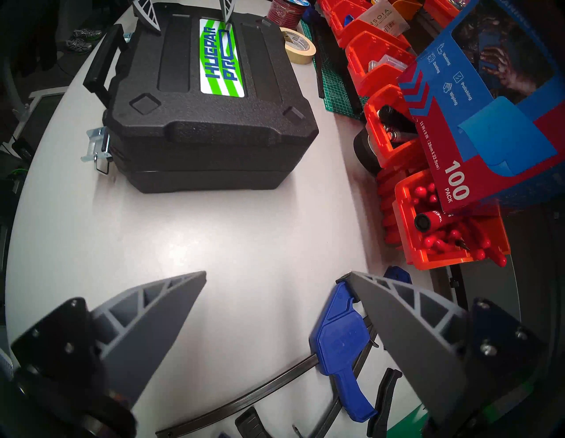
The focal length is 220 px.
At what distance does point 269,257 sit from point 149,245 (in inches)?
5.56

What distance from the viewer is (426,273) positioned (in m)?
0.370

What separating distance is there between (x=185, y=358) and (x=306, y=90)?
496mm

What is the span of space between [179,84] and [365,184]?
33.4 cm

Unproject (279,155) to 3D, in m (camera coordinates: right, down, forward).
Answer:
(0.000, -0.067, 0.232)

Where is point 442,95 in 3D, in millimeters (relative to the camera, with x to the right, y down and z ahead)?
(166, -123, 185)

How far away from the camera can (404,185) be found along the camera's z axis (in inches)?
9.38

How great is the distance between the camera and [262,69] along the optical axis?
22.7 cm

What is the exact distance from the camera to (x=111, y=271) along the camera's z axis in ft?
0.677

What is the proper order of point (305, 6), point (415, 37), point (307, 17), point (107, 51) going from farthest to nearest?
point (307, 17) > point (305, 6) > point (415, 37) > point (107, 51)

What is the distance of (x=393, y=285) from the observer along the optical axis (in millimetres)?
87

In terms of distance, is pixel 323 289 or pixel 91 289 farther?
pixel 323 289

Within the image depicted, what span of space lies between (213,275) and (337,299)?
0.518 ft

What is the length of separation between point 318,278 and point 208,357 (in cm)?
16.4

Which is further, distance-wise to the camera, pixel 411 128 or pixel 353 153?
pixel 353 153

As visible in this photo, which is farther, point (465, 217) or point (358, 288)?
point (465, 217)

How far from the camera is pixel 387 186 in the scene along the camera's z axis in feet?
1.193

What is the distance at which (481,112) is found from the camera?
14.9 cm

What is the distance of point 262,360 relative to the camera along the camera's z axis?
8.98 inches

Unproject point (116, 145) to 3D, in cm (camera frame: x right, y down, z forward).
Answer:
(-14.1, -6.2, 16.8)

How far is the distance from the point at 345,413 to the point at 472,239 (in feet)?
0.837

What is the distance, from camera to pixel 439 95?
0.622 feet

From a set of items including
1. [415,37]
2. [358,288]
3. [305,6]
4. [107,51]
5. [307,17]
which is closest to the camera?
[358,288]
